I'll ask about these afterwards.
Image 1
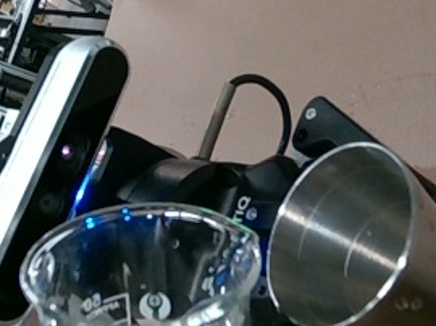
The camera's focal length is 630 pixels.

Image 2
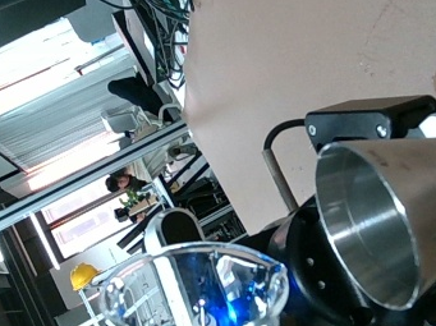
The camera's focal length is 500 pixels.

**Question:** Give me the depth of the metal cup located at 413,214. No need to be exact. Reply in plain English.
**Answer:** It's about 114 mm away.

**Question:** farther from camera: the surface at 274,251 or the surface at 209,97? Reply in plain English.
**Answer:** The more distant is the surface at 209,97.

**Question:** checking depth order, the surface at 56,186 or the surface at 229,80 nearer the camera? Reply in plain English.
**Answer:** The closer one is the surface at 229,80.

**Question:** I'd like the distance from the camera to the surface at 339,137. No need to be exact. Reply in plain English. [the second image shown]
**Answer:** Its depth is about 218 mm.

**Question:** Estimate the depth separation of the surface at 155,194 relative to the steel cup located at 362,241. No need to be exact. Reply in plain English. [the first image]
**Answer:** About 109 mm further away.

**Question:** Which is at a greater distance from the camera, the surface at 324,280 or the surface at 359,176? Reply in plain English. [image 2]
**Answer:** the surface at 324,280

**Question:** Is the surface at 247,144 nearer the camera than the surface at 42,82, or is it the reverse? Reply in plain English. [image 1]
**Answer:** the surface at 42,82

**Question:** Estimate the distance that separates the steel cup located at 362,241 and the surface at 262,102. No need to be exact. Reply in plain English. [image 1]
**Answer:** I'd say 486 mm.

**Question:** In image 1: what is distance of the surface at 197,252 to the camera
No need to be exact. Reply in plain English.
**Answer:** 154 mm.

